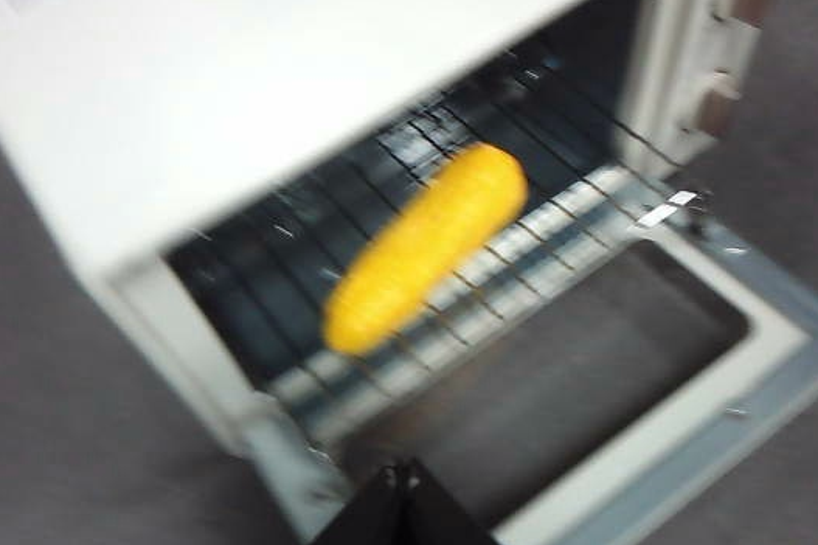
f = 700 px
1. How far should the jaws open to grab the corn near (422, 246)?
Maybe 4.0 cm.
